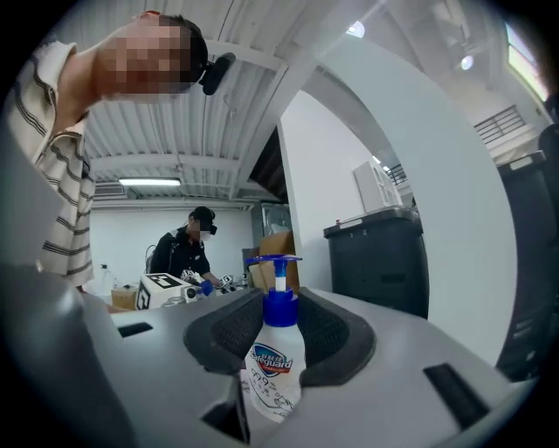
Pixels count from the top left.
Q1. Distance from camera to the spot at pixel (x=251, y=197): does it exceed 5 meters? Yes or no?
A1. no

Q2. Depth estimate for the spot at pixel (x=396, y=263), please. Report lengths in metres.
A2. 0.48 meters

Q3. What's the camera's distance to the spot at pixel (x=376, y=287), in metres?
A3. 0.53 meters

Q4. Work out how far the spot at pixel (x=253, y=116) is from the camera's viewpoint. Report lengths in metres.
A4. 1.35 meters

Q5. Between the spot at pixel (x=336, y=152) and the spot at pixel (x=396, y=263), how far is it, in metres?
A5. 1.64 meters

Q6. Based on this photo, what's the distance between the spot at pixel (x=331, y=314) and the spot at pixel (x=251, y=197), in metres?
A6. 3.26 meters

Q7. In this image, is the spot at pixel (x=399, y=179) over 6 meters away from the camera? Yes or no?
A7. no

